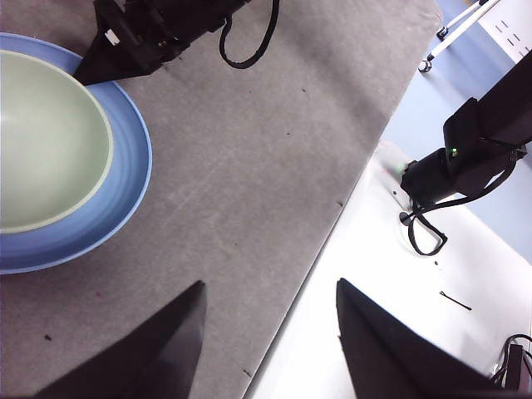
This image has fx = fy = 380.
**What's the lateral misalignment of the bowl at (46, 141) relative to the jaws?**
0.19 m to the left

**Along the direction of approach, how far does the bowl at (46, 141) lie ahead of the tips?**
~0.22 m

